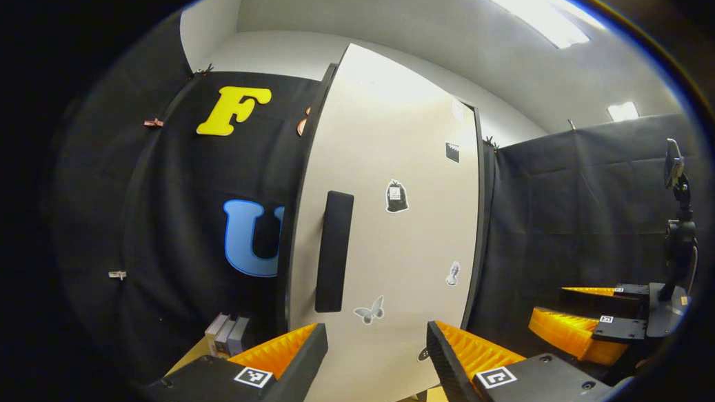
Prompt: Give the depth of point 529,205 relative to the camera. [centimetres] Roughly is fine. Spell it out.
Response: one hundred six centimetres

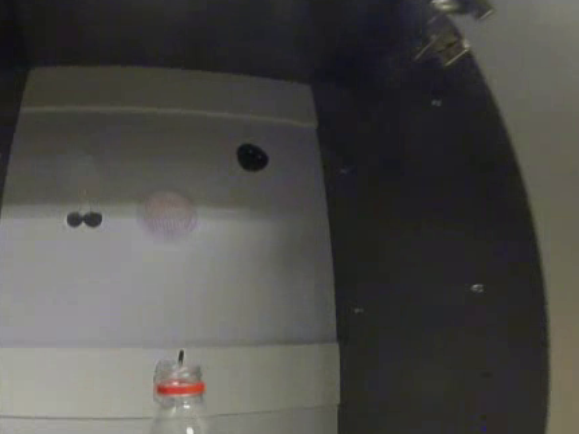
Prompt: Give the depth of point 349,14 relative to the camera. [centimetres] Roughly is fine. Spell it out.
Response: forty centimetres

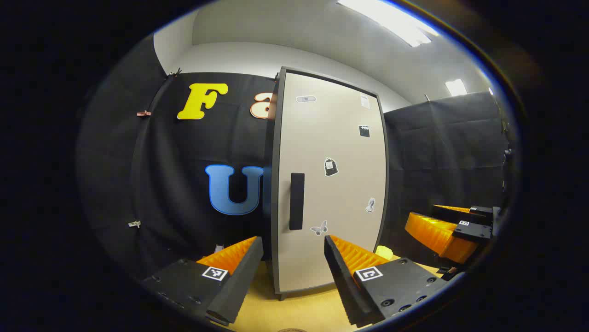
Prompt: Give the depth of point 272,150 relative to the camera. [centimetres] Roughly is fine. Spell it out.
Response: thirty-six centimetres

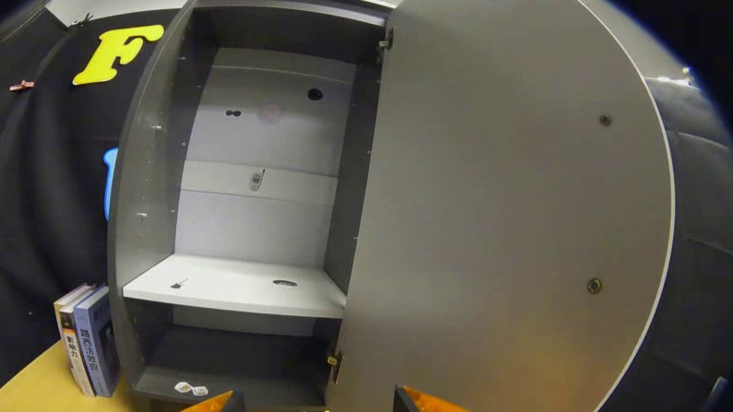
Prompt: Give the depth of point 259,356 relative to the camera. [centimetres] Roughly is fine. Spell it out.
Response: fifty-one centimetres

